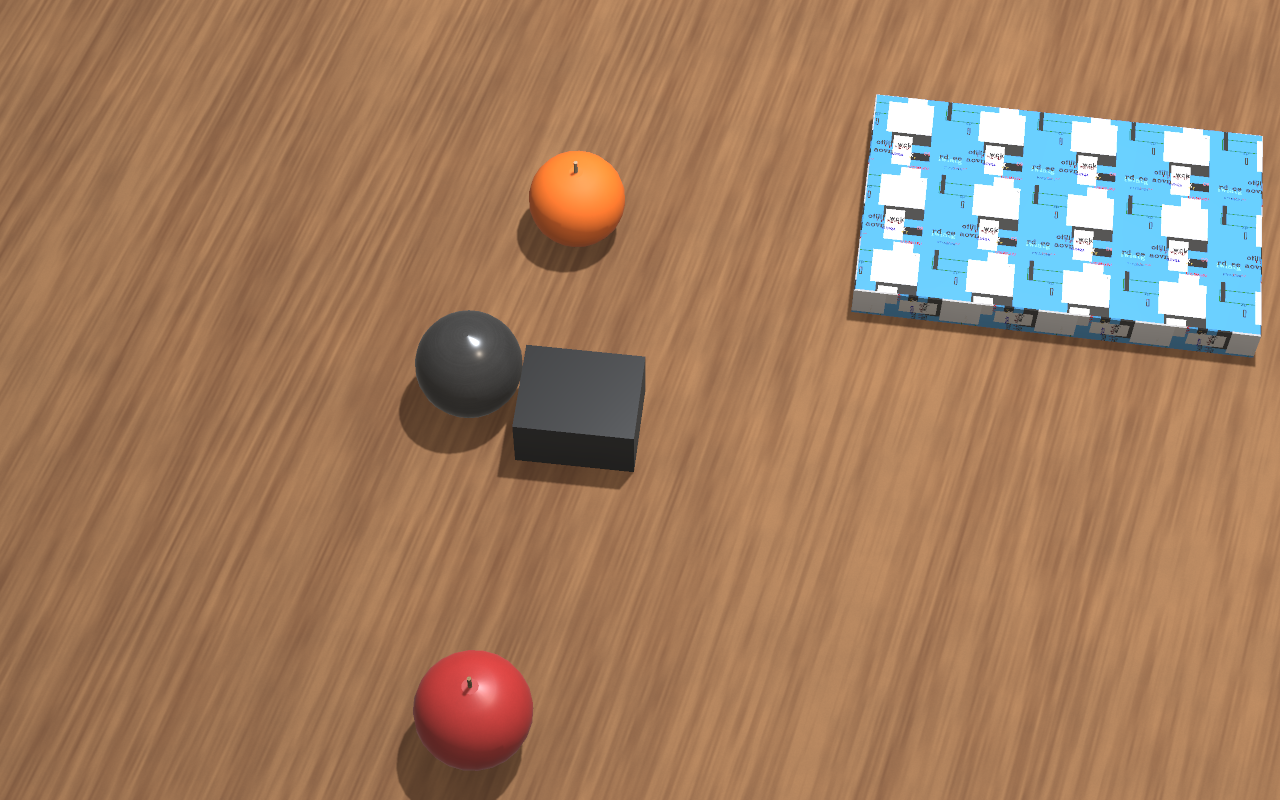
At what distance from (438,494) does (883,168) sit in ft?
1.204

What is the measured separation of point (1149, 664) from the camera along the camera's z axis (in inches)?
58.02

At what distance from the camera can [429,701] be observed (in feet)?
4.595

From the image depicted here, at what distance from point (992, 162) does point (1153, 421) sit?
206mm

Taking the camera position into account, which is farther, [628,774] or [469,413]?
[469,413]

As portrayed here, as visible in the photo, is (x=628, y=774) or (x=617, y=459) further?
(x=617, y=459)

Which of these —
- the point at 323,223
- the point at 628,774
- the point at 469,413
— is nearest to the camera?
the point at 628,774

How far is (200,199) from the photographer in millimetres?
1654

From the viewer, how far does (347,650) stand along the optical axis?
147.9 cm

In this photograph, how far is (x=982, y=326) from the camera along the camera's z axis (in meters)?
1.599

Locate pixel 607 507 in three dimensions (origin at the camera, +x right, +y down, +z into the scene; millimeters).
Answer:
(-20, 66, 1530)

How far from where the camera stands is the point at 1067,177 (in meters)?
1.631

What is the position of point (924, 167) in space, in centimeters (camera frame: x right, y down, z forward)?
(18.7, -15.2, 163.5)

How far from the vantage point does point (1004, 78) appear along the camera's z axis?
170.8 centimetres

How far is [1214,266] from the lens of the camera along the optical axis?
159.3 centimetres

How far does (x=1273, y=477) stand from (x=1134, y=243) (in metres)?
0.177

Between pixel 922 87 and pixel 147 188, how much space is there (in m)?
0.528
